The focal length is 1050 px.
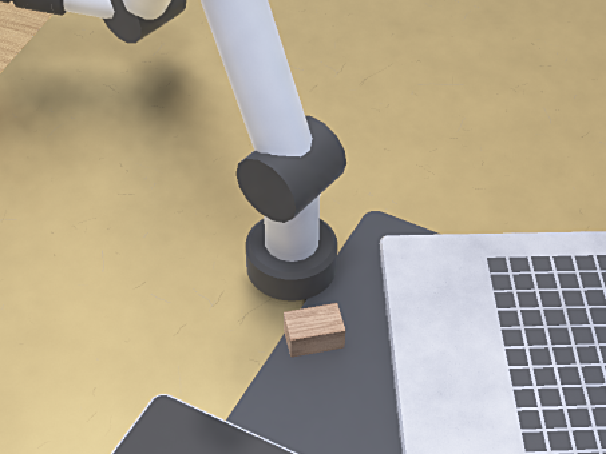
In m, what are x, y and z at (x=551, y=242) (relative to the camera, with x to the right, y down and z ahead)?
(0.214, 0.013, 0.893)

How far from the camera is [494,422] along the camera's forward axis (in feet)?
2.527

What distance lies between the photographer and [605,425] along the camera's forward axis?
76.7cm

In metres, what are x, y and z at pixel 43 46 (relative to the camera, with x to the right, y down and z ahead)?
(-0.262, -0.183, 1.086)

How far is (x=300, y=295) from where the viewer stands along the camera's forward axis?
33.61 inches

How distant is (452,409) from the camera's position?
0.778 m

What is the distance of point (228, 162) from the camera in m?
0.974

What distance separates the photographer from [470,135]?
3.291 feet

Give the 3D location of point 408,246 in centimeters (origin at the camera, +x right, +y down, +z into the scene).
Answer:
(9.0, 1.6, 88.8)

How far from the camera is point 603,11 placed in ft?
3.753

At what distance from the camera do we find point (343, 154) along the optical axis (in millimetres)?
796

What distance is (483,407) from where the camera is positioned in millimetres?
779
